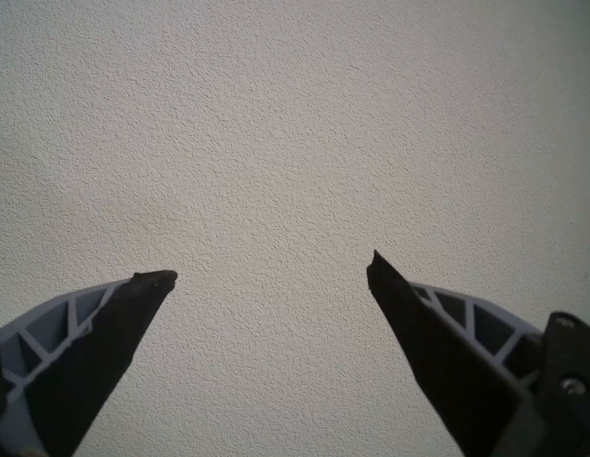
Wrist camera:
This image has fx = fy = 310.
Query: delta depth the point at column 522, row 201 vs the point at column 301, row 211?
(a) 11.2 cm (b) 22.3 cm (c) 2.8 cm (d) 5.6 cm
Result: (a)
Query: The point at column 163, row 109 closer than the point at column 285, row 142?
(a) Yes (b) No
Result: (a)
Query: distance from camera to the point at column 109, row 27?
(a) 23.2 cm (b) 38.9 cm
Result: (a)
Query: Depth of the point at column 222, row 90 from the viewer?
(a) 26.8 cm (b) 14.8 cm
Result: (a)
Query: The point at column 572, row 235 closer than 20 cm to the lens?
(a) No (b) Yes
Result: (a)
